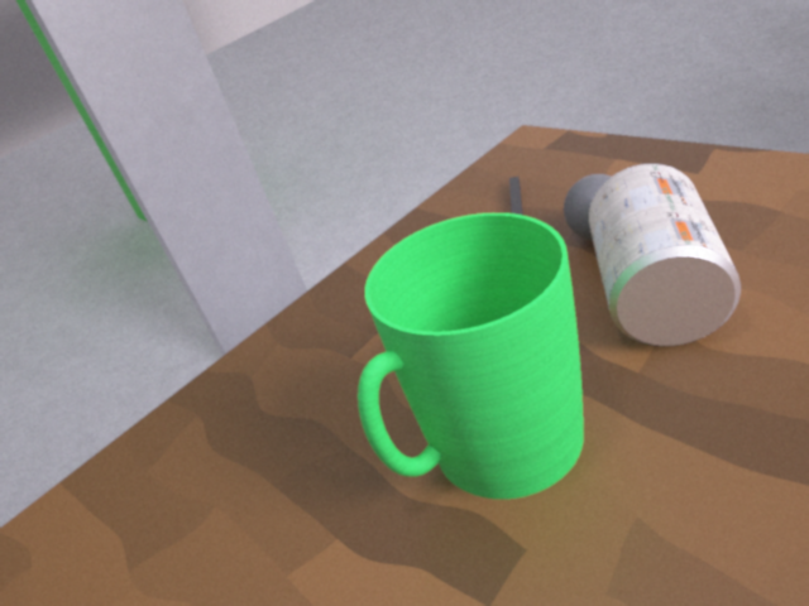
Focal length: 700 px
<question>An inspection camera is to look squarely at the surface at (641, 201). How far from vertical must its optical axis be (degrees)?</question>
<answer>Approximately 10°</answer>
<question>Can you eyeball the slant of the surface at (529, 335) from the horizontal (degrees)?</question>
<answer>Approximately 89°</answer>
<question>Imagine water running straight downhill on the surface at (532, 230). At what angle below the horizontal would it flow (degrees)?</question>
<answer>Approximately 89°</answer>
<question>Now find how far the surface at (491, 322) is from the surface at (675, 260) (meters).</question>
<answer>Approximately 0.150 m</answer>
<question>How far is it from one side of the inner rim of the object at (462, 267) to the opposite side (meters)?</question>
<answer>Approximately 0.095 m</answer>
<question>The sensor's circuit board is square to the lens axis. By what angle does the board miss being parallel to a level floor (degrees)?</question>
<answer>Approximately 55°</answer>
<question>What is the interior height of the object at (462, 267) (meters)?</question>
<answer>Approximately 0.120 m</answer>
